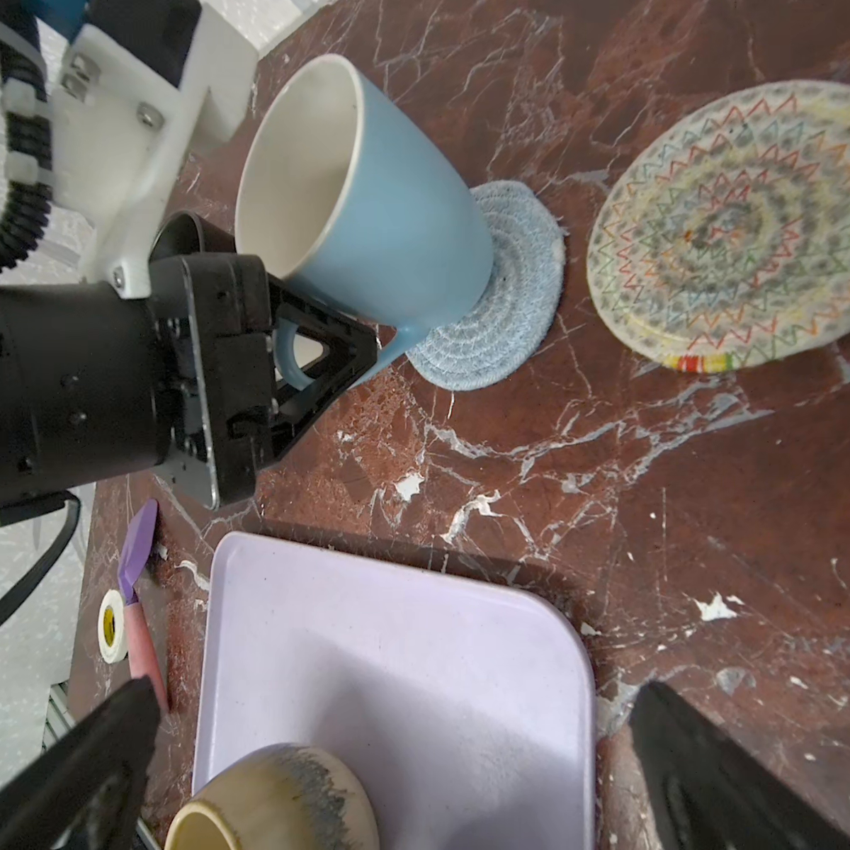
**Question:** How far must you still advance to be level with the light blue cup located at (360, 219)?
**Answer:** Around 12.1 centimetres forward.

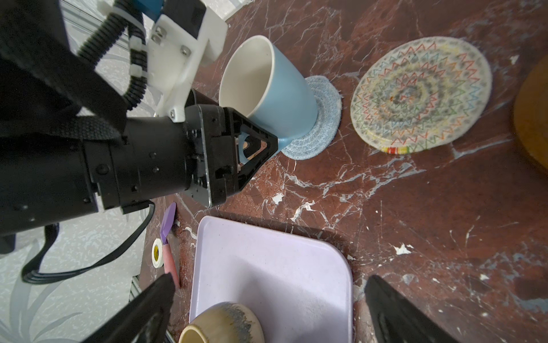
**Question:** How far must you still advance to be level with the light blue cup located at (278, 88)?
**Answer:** Around 12.8 centimetres forward.

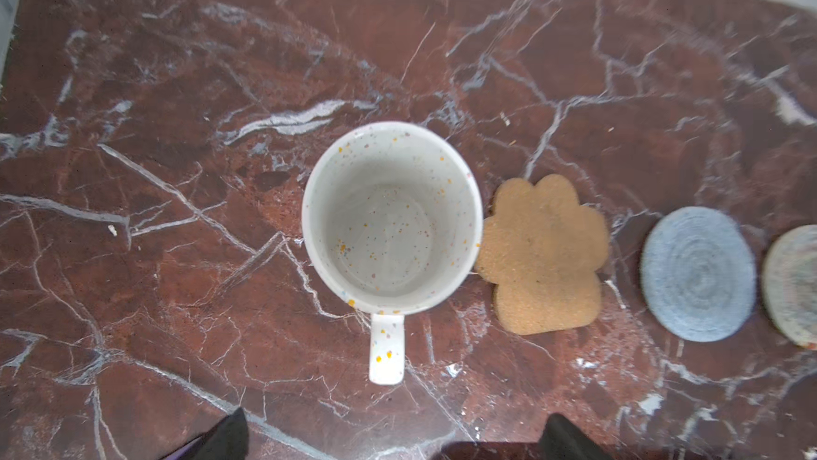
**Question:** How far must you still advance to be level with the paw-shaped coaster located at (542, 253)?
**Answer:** Around 17.0 centimetres forward.

